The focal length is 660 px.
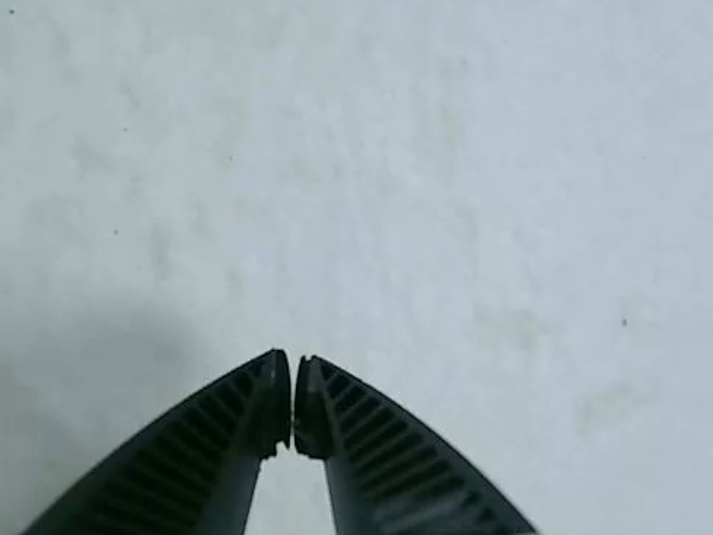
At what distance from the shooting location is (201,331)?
17.3 centimetres

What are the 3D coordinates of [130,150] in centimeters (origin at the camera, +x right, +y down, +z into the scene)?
(-6.0, -3.1, 17.3)

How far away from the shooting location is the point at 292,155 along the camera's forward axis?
0.192m

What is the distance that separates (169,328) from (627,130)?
18.2 centimetres

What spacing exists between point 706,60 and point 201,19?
20.3 cm

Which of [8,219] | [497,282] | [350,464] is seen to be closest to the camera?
[350,464]

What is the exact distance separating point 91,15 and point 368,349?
0.120 metres

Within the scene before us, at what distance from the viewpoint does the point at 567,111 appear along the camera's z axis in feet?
0.784

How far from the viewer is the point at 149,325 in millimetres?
169

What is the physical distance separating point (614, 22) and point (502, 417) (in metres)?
0.155

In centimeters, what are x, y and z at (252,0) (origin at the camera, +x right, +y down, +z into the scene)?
(-3.1, -7.9, 19.4)

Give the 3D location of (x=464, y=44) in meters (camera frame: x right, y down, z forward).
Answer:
(0.036, -0.075, 0.224)

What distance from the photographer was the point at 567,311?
9.00 inches

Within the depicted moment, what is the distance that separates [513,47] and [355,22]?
2.40 inches

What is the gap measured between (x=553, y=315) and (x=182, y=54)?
14.5cm

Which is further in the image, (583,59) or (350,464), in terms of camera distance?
(583,59)

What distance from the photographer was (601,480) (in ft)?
0.743

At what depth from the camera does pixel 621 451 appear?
23.1 cm

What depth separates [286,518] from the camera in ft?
0.595

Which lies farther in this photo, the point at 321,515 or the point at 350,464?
the point at 321,515

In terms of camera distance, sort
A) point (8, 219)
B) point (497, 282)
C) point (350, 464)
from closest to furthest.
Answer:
point (350, 464) < point (8, 219) < point (497, 282)

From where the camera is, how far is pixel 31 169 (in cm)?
16.3
